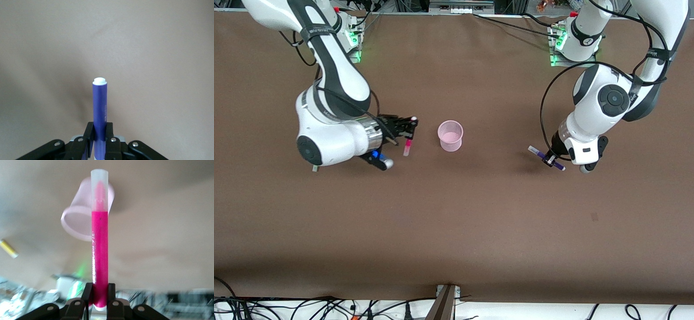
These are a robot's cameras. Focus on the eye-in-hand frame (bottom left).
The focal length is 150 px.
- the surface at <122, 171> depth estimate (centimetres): 28.6
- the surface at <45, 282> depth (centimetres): 106.0
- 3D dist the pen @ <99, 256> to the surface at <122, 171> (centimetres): 21.0
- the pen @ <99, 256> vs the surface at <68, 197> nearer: pen @ <99, 256>
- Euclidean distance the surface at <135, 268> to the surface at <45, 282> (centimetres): 72.6
